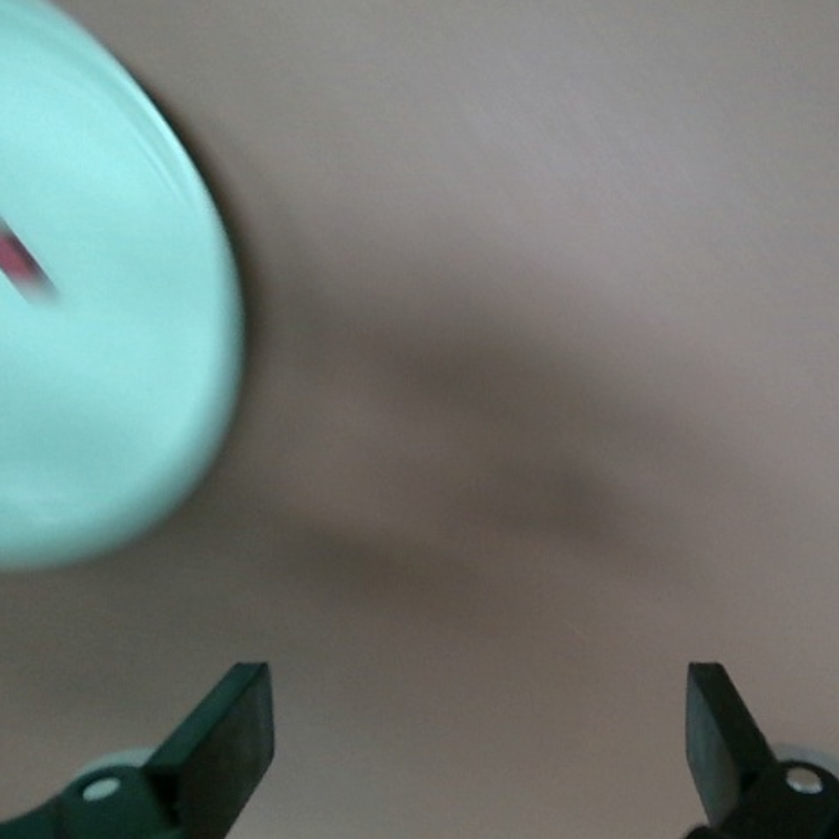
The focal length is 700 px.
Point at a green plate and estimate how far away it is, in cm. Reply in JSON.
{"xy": [69, 332], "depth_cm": 25.8}
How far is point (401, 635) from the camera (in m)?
0.30
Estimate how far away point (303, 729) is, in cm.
31.2
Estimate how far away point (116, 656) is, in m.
0.30
